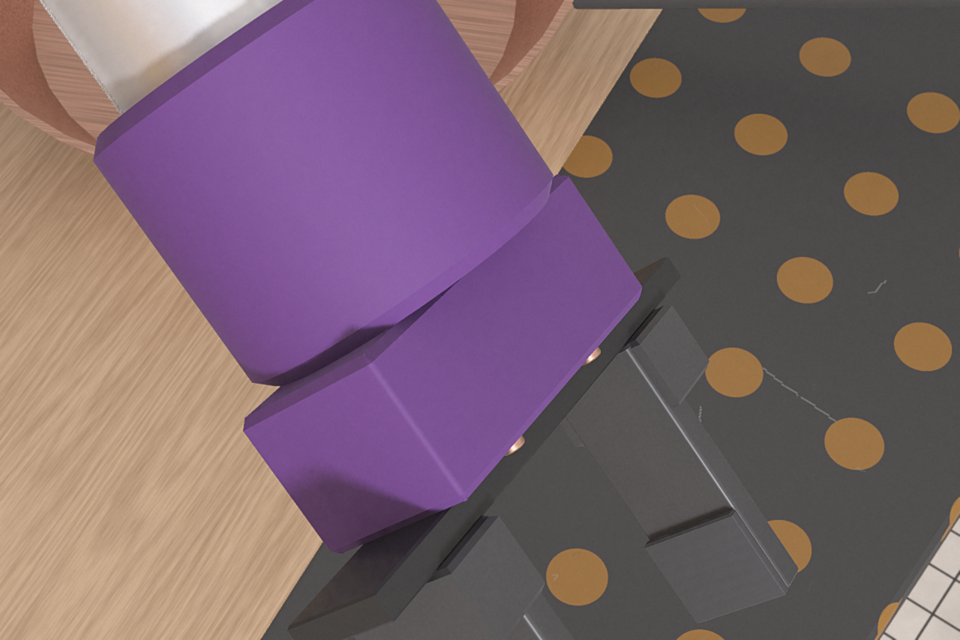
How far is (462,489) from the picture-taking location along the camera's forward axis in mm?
290

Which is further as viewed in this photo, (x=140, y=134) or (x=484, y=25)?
(x=484, y=25)

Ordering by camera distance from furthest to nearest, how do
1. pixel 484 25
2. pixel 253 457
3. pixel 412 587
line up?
1. pixel 484 25
2. pixel 253 457
3. pixel 412 587

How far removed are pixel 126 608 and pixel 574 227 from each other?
0.841 ft

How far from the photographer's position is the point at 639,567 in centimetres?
54.1

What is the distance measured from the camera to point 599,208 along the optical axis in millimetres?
616

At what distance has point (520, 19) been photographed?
652 mm

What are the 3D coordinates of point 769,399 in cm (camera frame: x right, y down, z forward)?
(9.6, 2.6, 57.3)

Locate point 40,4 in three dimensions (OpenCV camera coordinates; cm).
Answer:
(-16.9, -12.1, 66.5)

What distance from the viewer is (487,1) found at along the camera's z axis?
0.66 m

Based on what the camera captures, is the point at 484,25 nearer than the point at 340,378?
No

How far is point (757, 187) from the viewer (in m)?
0.62

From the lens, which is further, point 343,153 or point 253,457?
point 253,457

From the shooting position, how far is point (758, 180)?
2.039 ft

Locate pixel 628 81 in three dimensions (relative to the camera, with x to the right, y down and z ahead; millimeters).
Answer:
(56, -89, 647)

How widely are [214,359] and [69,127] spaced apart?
10.4 cm

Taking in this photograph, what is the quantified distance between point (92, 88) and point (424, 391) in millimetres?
388

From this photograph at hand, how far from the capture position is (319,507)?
0.31m

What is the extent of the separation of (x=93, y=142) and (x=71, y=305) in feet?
0.20

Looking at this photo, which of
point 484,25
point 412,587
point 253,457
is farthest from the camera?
point 484,25

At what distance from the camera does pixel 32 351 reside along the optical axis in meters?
0.59

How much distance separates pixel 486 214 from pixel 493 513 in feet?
0.88
